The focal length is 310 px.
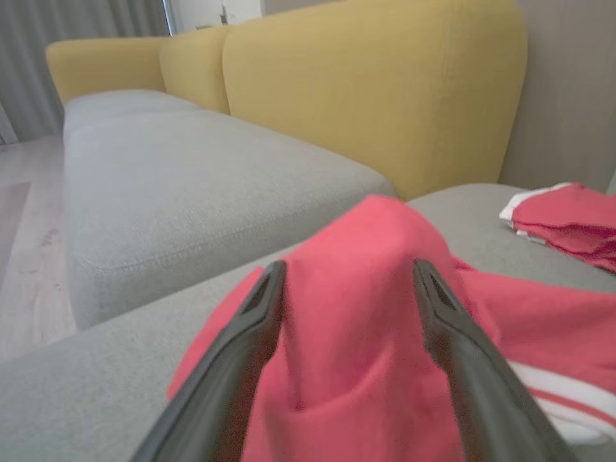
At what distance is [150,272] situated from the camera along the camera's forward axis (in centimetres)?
42.0

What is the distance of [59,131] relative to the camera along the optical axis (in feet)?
9.59

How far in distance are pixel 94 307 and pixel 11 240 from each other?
1152 mm

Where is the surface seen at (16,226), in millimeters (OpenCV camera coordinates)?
(-1149, -18, 1342)

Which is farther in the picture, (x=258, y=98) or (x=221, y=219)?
(x=258, y=98)

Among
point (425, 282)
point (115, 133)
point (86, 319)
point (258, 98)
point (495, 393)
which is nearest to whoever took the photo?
point (495, 393)

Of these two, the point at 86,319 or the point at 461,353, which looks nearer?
the point at 461,353

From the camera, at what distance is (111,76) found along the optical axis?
7.340ft

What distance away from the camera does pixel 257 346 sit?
7.6 centimetres

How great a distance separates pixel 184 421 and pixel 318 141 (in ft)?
2.93

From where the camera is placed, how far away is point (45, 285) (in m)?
0.97

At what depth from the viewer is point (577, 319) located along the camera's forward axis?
0.399 feet

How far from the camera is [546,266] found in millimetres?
269

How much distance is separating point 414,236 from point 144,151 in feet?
2.52

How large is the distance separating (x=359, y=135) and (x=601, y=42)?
52.2cm

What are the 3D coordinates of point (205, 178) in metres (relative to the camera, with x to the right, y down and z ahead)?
(-0.176, -0.092, 0.578)

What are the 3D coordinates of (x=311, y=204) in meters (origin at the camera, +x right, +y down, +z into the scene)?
(0.007, -0.045, 0.535)

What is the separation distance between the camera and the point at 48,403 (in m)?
0.20

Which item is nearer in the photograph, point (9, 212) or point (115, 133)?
point (115, 133)

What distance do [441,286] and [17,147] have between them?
3.35 meters

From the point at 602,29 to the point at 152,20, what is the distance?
3.46 metres

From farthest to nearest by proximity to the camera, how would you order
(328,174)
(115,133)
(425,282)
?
(115,133) > (328,174) > (425,282)

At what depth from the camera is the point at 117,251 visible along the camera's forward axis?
43.0cm
